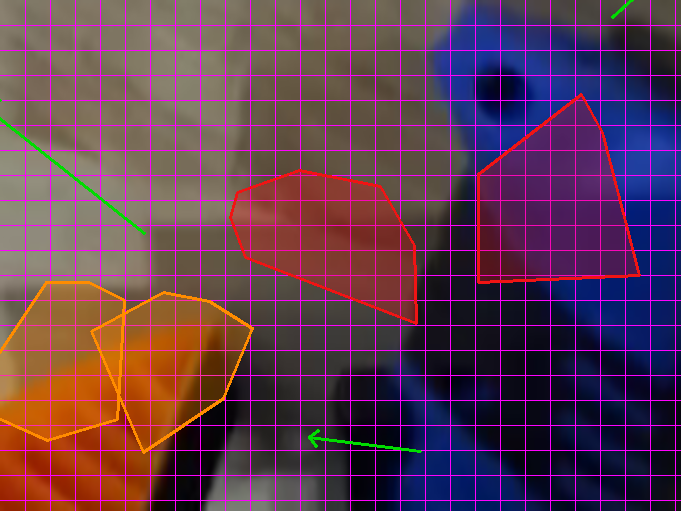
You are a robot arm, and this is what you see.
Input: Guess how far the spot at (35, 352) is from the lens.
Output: 0.206 m
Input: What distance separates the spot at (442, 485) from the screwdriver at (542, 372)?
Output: 0.025 m
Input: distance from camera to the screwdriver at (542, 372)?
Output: 0.167 m
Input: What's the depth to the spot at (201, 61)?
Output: 0.183 m
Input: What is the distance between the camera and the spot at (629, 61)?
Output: 0.178 m
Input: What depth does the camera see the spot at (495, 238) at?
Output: 0.182 m
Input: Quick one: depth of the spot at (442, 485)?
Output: 0.179 m
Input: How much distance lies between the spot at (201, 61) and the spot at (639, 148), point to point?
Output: 0.065 m
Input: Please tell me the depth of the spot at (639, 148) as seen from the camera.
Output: 0.168 m
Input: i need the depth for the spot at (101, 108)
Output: 0.188 m
